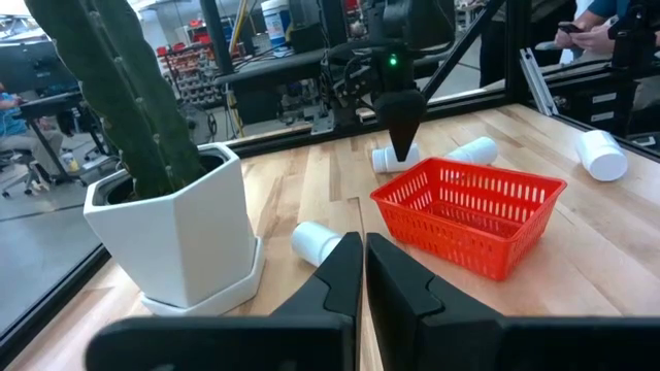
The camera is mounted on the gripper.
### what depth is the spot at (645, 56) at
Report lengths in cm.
65.8

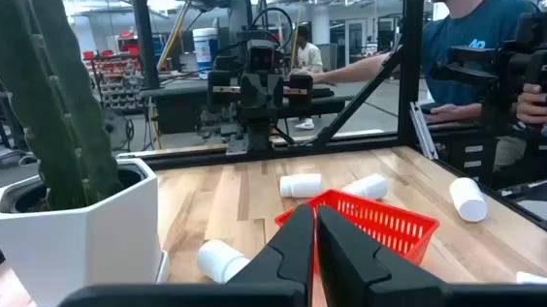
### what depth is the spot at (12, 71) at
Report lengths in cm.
23.7

